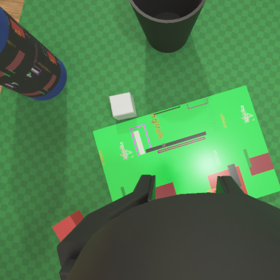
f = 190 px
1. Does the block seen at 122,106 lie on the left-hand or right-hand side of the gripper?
Left, I think.
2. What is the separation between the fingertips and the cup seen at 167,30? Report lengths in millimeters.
That's about 168 mm.
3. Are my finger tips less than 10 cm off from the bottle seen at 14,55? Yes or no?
No.
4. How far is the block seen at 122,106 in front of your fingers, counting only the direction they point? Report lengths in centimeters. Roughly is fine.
The block seen at 122,106 is 12 cm ahead.
